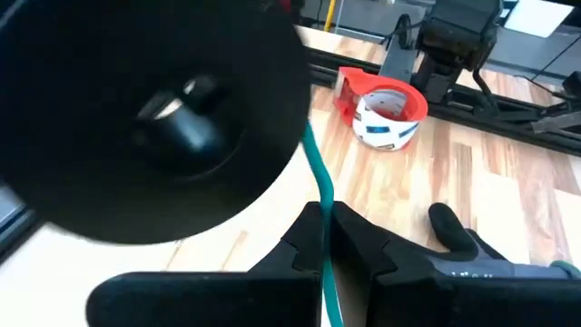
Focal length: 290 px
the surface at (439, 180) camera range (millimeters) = 372
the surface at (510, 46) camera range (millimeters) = 2323
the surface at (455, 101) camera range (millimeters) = 444
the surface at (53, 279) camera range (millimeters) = 271
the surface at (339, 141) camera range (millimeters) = 405
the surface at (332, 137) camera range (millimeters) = 410
